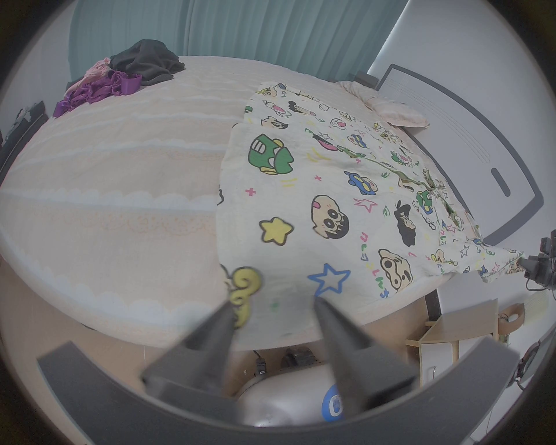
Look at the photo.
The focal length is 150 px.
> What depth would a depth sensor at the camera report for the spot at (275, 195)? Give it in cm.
11.9 cm
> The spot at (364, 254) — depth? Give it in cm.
11.5 cm
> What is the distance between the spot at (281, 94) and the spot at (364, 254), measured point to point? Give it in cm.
37.2 cm
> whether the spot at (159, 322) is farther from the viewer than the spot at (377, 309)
no
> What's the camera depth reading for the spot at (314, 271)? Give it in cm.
9.8 cm
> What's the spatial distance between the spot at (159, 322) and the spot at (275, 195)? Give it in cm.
11.8 cm
